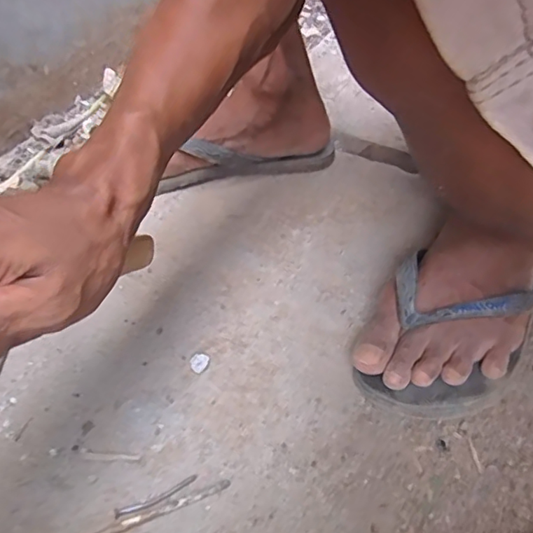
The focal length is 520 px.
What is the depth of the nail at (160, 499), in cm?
32.6
